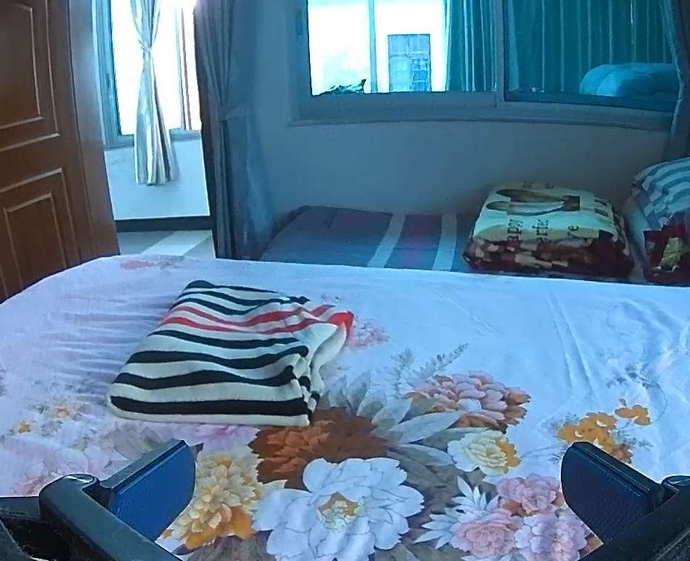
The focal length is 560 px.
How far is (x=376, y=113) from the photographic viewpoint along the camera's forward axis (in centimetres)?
215.7

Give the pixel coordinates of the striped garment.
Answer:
(236, 356)

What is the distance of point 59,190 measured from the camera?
2.374 m

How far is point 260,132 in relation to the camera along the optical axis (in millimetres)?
2234

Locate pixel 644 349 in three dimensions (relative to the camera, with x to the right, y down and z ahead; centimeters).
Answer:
(29.5, 6.5, 48.9)

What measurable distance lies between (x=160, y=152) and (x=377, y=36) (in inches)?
85.36

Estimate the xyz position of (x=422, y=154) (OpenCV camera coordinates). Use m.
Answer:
(0.301, -0.501, 2.145)

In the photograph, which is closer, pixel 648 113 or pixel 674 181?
pixel 674 181

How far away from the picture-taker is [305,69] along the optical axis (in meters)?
2.172

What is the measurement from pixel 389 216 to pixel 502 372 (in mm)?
1743

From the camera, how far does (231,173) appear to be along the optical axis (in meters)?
2.177

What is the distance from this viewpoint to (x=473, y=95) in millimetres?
2095

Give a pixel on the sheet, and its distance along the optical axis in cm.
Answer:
(680, 364), 45.2 cm

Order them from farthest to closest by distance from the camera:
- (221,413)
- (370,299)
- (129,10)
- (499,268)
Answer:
1. (129,10)
2. (499,268)
3. (370,299)
4. (221,413)

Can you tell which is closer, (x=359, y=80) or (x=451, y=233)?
(x=451, y=233)

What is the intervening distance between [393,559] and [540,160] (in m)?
2.021

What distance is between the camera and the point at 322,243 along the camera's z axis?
6.124 ft

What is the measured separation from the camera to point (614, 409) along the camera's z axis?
400 mm

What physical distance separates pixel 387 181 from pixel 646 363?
1.806m
